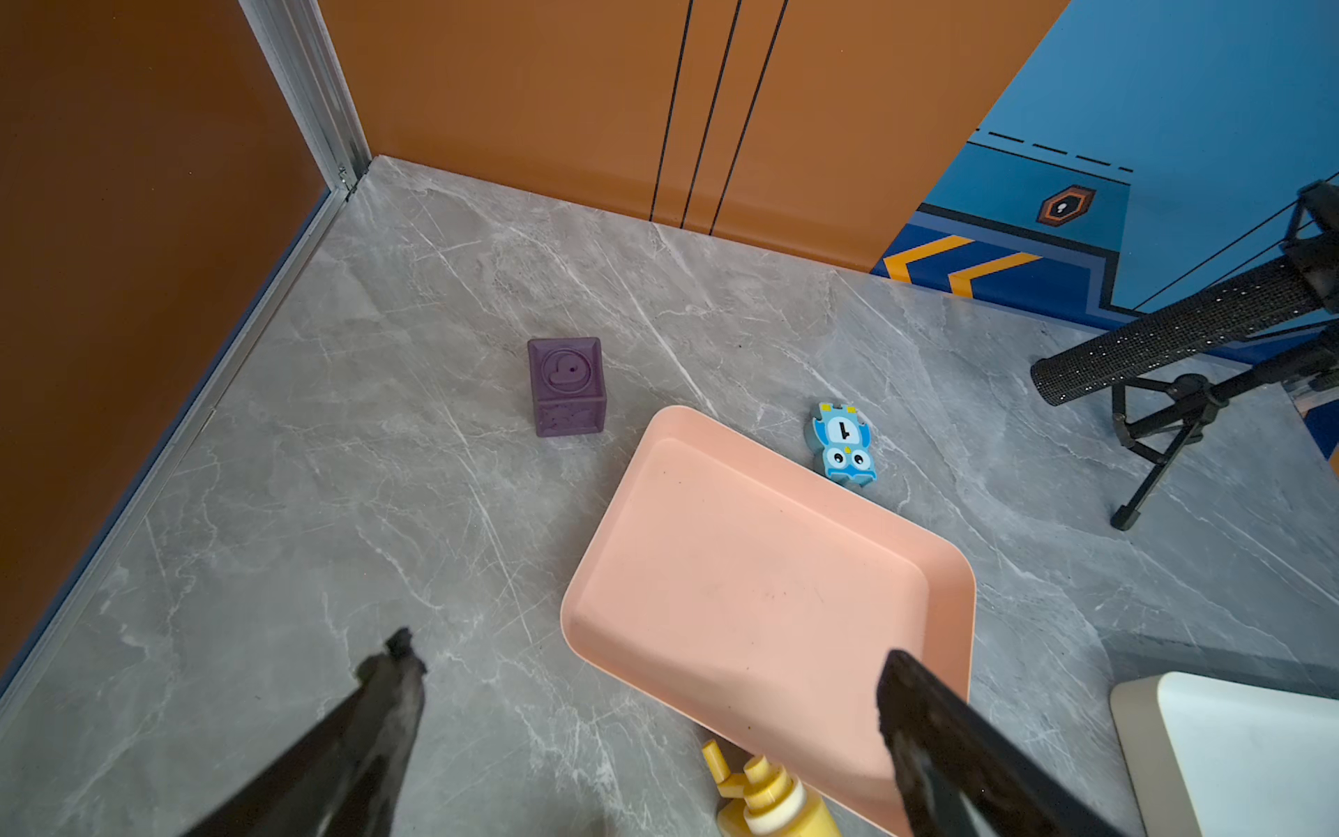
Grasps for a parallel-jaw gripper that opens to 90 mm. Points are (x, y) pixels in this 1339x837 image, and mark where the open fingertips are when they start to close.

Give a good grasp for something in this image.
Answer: [[520, 396], [613, 389]]

